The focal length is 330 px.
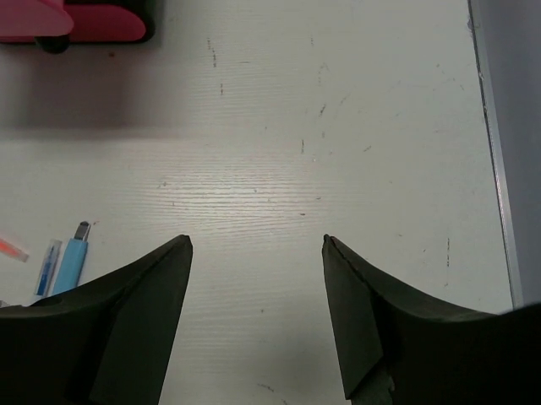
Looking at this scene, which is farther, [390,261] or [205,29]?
[205,29]

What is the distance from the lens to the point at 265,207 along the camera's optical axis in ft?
1.062

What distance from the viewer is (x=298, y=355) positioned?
300mm

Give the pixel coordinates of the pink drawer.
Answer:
(76,21)

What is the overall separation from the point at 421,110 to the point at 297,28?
0.158 metres

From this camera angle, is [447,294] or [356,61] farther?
[356,61]

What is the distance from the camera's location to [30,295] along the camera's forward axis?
31.4 centimetres

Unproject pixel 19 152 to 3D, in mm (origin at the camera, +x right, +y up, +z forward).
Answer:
(-259, 57, 338)

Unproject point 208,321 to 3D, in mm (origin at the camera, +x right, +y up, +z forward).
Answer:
(-58, -106, 307)

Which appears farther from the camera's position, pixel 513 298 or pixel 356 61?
pixel 356 61

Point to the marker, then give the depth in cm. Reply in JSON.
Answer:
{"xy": [72, 261], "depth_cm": 31.2}

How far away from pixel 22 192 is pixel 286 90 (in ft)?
0.945

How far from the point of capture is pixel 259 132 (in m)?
0.337

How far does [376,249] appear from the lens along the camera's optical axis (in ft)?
1.034

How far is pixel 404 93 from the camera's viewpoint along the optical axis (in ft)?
1.118

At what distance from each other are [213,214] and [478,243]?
10.11 inches

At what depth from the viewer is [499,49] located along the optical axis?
1.149 feet

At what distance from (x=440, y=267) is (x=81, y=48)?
434mm

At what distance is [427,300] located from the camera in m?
0.080
